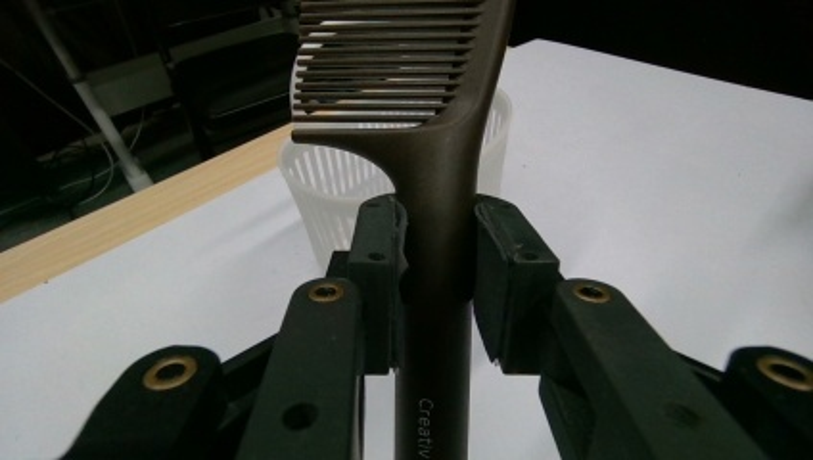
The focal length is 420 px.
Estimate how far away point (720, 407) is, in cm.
5.0
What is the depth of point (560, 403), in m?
0.07
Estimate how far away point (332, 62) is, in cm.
10.1
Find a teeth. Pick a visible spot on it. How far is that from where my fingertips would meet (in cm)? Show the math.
Where the fingertips would meet: pixel (443, 237), depth ≈ 11.2 cm
Teeth: pixel (384, 50), depth ≈ 10.0 cm
Ahead = object depth − fingertip depth = 10.0 − 11.2 = -1.2 cm
Right of the fingertips ≈ -1.5 cm
Down from the fingertips ≈ -4.5 cm
Total distance = √(ahead² + right² + down²) = √((-1.2)² + (-1.5)² + (-4.5)²) = 4.9 cm
